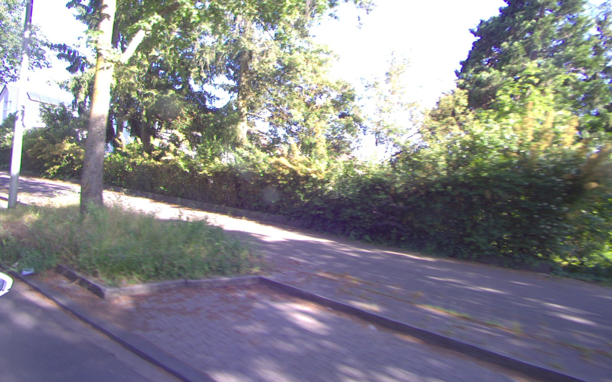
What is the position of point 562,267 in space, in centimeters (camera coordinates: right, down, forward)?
(658, 170, 812)

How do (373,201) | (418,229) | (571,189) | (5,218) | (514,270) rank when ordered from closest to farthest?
(5,218), (571,189), (514,270), (418,229), (373,201)

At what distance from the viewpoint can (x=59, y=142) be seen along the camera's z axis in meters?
18.7

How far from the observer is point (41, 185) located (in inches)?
602

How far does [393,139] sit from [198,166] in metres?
7.69

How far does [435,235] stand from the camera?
8.03 meters

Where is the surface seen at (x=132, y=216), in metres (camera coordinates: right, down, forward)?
(-3.39, 0.33, 6.09)

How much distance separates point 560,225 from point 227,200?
32.4 ft

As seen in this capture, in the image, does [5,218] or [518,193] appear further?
[518,193]

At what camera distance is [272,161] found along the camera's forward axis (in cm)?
959

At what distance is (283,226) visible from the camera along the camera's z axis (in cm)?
997

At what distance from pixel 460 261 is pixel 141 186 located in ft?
53.4

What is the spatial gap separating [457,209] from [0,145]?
1241 inches

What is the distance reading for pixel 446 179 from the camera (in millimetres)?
7583

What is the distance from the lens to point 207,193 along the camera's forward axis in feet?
40.9

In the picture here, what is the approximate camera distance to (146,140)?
18.5m

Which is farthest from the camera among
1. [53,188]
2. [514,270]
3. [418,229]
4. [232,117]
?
[53,188]

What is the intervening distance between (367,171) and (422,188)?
1722mm

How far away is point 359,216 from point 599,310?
17.5 ft

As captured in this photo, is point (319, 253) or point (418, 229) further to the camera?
point (418, 229)

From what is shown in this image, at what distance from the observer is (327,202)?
957cm

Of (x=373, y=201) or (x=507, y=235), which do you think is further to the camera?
(x=373, y=201)

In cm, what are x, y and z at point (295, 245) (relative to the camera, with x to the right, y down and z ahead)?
(-27, 102, 726)
